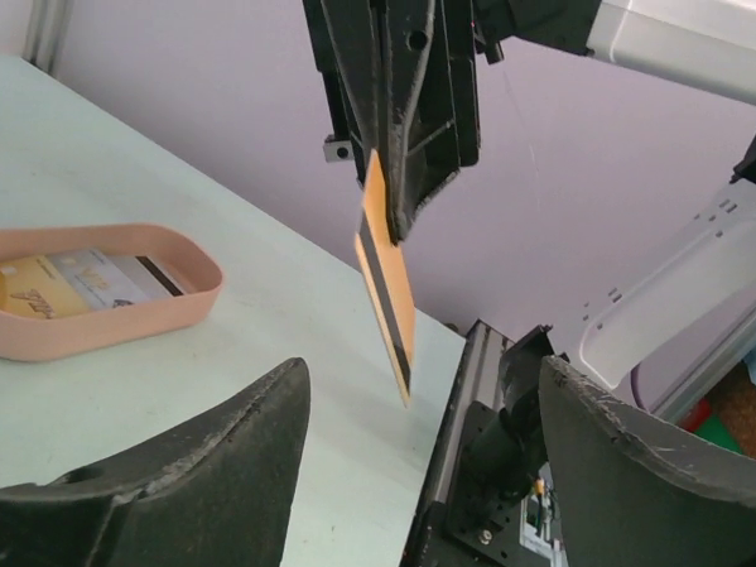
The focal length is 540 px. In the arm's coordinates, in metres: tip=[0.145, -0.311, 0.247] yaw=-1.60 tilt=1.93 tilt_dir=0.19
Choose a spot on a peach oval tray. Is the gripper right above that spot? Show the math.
Peach oval tray: pixel (30, 340)
Where the gripper would land: below the image
Gap right in the image ~ -0.177 m
Gap up in the image ~ 0.175 m
Image right, in the arm's axes = (cos(yaw), sin(yaw)) = (cos(-1.60), sin(-1.60)) = (-0.029, -1.000)
Image up, in the arm's axes = (-sin(yaw), cos(yaw)) = (1.000, -0.029)
Move = gap right * image right + gap up * image up = -0.177 * (-0.029, -1.000) + 0.175 * (1.000, -0.029) = (0.180, 0.172) m
Goal = tip + move = (0.145, -0.311) + (0.180, 0.172) = (0.325, -0.139) m
Length of the move = sqrt(0.180**2 + 0.172**2) = 0.249 m
Lined up (within 0.02 m)? 0.249 >= 0.02, so no
